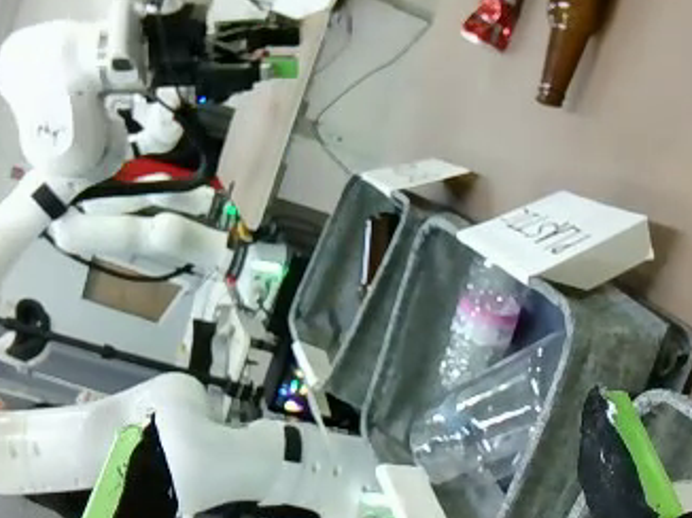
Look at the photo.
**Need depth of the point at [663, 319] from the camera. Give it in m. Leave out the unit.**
0.460

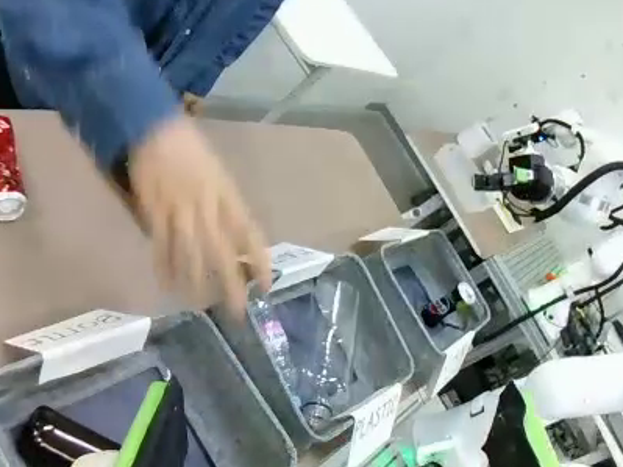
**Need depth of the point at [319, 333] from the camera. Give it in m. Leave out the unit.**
0.794

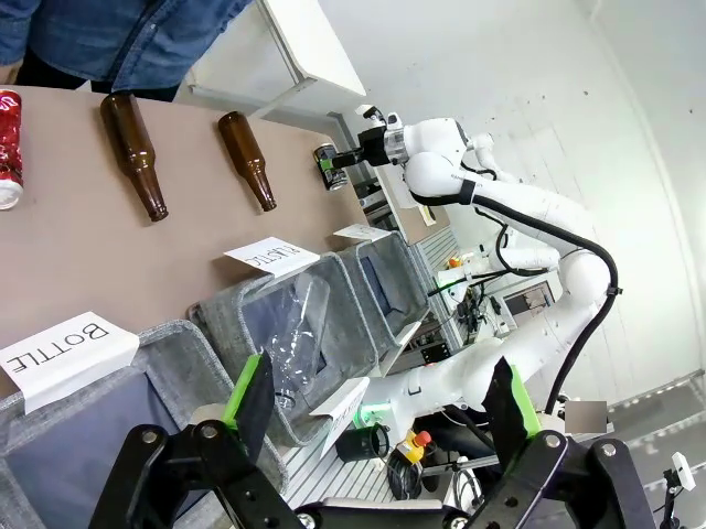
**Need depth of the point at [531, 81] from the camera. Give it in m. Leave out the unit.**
3.203

